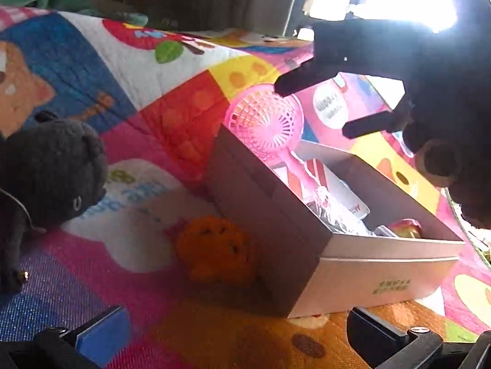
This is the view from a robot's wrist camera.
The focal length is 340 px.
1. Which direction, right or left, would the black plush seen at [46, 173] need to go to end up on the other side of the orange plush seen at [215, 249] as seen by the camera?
right
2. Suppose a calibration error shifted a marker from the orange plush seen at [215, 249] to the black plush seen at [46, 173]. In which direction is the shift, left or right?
left
